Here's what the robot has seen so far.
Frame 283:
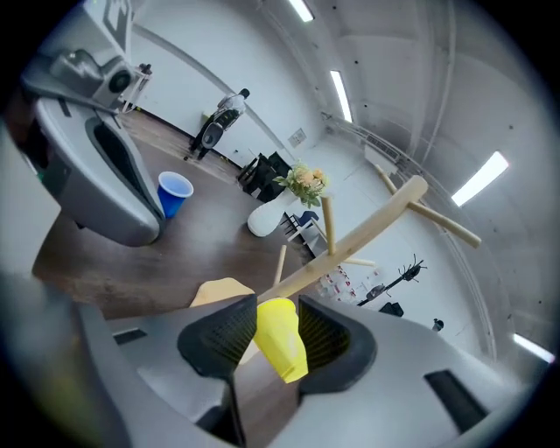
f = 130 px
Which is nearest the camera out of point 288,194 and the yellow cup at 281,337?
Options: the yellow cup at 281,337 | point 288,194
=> the yellow cup at 281,337
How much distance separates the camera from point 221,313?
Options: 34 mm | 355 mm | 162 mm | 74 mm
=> 74 mm
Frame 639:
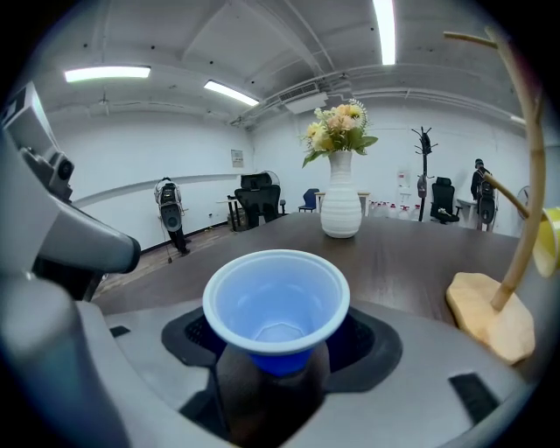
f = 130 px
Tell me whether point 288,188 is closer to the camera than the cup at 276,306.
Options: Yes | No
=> No
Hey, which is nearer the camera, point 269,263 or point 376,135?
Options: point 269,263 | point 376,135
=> point 269,263
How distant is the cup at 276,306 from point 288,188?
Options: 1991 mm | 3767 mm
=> 3767 mm
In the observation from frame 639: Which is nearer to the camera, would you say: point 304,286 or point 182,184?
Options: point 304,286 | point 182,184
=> point 304,286
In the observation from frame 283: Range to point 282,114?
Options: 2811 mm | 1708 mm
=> 2811 mm
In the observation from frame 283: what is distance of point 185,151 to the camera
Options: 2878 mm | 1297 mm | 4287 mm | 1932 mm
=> 1932 mm
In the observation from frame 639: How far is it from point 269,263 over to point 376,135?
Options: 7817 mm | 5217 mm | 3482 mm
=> 3482 mm
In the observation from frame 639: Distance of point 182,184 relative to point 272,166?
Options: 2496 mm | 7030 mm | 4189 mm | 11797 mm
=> 2496 mm
